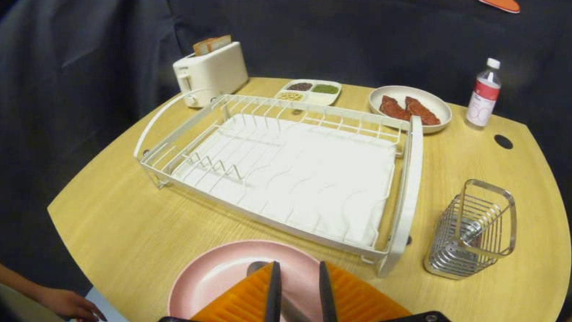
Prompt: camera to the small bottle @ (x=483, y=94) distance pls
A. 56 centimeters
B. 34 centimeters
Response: B

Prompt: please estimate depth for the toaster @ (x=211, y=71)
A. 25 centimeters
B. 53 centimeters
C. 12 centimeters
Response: B

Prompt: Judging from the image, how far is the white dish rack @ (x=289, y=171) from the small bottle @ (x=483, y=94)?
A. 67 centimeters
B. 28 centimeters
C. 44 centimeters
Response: C

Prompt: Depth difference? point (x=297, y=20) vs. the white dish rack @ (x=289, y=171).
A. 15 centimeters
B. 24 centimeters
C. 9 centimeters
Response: B

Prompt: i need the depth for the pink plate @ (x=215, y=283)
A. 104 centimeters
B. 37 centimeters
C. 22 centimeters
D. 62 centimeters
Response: C

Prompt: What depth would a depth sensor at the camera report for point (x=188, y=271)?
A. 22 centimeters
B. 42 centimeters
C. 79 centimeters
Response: A

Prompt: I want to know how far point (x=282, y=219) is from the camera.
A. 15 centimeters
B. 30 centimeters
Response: B

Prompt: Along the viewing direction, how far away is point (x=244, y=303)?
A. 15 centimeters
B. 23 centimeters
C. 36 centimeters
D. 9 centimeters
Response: D

